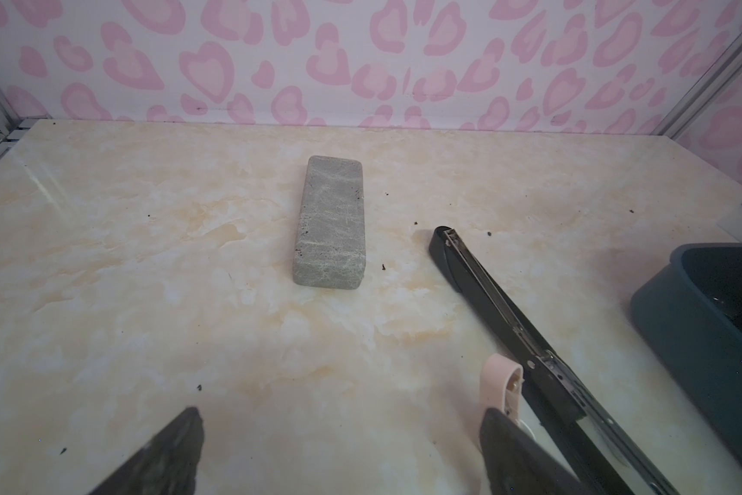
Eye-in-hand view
Is the gap between the fingertips and the grey speckled block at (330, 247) smaller than 14 centimetres?
no
